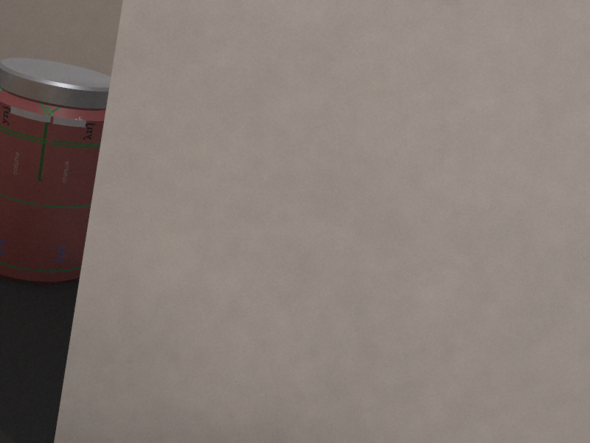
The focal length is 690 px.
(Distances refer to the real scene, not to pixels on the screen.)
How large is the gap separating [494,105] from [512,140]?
0.016 meters

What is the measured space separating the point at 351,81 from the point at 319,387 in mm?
130

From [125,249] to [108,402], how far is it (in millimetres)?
71

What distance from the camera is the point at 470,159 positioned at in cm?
26.9

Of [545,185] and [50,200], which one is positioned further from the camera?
[50,200]

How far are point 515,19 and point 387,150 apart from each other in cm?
6.6

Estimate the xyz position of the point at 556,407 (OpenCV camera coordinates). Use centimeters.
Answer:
(11.6, 8.2, 30.7)

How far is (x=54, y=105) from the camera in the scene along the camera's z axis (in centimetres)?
42.3

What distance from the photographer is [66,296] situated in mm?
458

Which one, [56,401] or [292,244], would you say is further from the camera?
[56,401]

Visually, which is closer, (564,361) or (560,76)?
(560,76)

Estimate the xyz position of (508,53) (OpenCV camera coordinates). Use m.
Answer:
(0.079, -0.062, 0.256)

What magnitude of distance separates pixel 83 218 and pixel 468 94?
28.8cm

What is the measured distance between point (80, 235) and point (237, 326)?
213mm

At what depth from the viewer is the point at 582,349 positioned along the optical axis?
0.979ft

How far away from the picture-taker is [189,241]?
0.899 ft

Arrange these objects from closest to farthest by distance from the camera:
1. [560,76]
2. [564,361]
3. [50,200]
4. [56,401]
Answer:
[560,76]
[564,361]
[56,401]
[50,200]

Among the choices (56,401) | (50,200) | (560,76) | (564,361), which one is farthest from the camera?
(50,200)

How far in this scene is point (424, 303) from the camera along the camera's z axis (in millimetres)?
288

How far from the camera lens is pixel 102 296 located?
28.0 centimetres

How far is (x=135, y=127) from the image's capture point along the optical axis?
0.258 metres

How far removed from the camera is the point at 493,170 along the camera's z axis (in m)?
0.270

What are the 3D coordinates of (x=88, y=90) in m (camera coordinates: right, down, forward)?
(-0.127, -0.081, 0.427)
